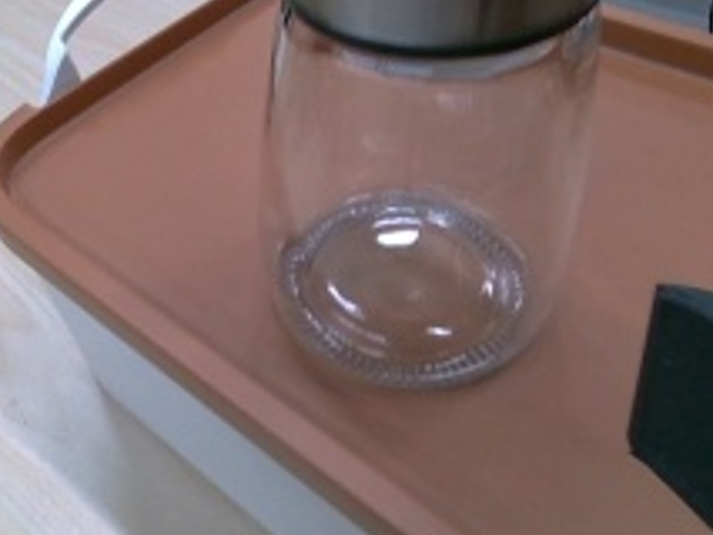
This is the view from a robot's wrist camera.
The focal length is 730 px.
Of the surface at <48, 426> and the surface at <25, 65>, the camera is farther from the surface at <25, 65>.
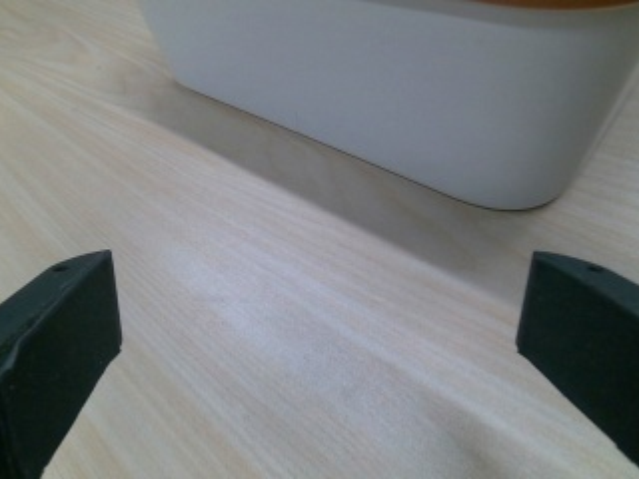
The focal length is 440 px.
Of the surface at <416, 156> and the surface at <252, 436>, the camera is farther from the surface at <416, 156>.
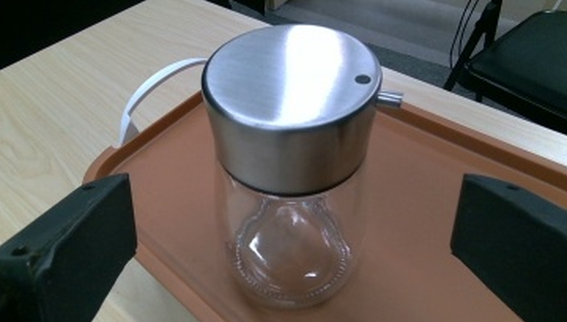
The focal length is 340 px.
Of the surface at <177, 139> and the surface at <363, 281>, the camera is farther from the surface at <177, 139>.
